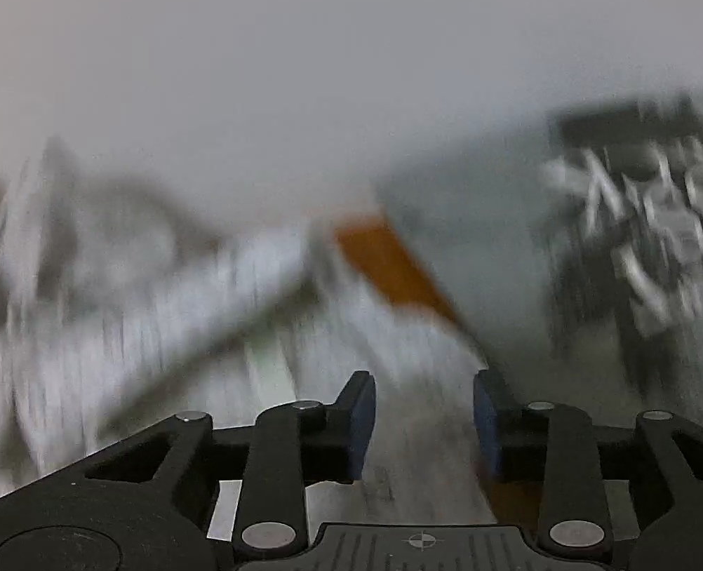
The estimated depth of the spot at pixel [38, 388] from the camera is 173 mm.
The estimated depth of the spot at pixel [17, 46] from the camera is 192 mm.
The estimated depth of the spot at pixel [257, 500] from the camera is 68 mm.
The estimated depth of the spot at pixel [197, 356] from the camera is 187 mm.
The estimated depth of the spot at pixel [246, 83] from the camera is 244 mm.
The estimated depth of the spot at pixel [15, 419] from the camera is 168 mm.
